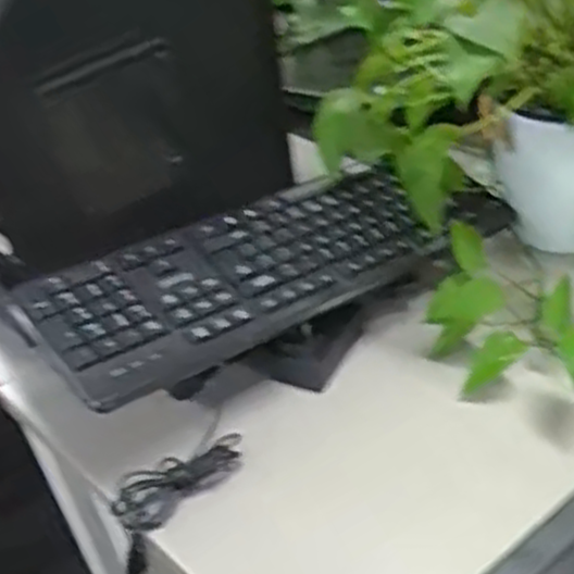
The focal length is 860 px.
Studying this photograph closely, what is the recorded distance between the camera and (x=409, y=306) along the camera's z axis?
78.9 cm

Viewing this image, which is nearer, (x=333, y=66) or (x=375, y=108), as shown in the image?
(x=375, y=108)

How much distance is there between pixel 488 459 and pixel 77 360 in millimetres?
318

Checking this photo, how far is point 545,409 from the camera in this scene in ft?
2.169

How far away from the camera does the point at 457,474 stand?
2.144ft

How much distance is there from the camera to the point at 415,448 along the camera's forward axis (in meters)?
0.671

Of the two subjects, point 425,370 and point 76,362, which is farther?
point 425,370

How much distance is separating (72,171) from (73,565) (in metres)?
0.944

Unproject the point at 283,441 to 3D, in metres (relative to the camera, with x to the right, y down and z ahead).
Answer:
(-0.002, 0.125, 0.676)

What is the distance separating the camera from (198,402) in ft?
2.347

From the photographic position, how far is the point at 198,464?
626mm

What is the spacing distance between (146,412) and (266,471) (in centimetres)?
12.9

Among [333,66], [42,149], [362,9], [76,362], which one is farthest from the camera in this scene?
[333,66]

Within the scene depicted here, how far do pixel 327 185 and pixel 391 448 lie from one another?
0.270 meters

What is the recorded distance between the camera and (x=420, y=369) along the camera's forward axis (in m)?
0.707

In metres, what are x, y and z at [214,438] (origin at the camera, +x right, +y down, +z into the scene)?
(-0.054, 0.116, 0.648)

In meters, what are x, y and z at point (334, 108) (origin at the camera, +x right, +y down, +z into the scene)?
(0.045, -0.158, 0.816)

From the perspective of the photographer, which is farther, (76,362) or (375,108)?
(375,108)

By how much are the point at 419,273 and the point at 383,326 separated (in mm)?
56

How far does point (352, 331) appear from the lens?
0.740 metres

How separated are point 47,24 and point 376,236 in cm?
30.6

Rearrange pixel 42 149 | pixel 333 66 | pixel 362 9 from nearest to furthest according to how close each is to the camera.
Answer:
pixel 42 149, pixel 362 9, pixel 333 66

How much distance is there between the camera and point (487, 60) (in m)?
0.590
